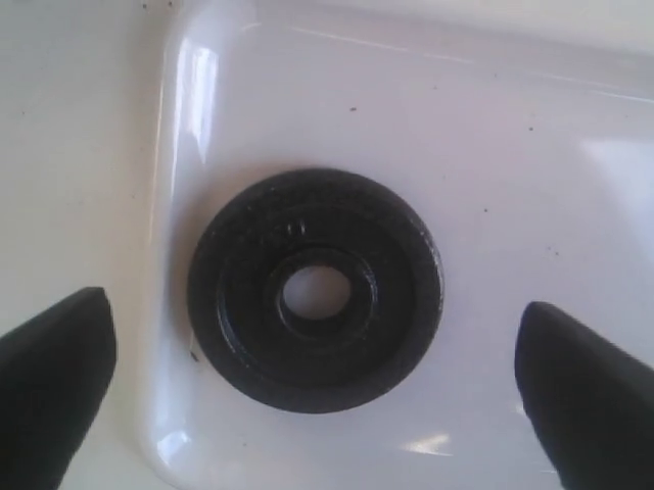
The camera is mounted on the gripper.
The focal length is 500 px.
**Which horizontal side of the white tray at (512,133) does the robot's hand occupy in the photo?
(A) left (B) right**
A

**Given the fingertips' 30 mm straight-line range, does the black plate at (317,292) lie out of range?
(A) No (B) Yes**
B

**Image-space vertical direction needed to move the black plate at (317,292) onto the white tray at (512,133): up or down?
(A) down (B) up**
B

